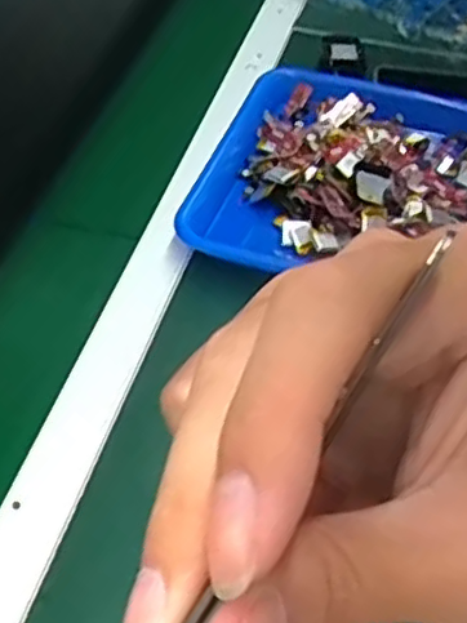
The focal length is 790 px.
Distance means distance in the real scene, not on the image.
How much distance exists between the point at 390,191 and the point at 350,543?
0.50 meters

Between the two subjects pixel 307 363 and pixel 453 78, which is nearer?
pixel 307 363

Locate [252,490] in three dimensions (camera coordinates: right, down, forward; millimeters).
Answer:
(3, 28, 121)

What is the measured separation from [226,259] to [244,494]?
0.45m

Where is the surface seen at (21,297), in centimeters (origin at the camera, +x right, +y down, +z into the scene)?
(-15.1, -1.0, 55.4)

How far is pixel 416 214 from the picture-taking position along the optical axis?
0.62 m

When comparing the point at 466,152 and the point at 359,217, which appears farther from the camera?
the point at 466,152

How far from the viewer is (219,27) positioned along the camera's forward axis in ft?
2.71

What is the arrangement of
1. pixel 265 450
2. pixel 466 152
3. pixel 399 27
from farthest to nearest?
pixel 399 27
pixel 466 152
pixel 265 450

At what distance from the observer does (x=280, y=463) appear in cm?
12.2

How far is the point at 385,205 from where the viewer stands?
59.6 centimetres

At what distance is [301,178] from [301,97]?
117 mm

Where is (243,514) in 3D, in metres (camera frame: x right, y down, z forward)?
(0.001, 0.031, 0.120)

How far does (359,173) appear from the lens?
638mm

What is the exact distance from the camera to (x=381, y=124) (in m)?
0.68

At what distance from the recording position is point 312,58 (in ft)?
2.56

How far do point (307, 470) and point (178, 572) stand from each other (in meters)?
0.03

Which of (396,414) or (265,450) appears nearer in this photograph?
(265,450)

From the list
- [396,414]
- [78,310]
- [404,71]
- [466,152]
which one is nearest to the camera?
[396,414]

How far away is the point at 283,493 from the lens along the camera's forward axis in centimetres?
12.1

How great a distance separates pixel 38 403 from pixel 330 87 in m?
0.39

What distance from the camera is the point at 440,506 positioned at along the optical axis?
15.2 centimetres

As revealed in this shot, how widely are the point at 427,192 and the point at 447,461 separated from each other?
497mm
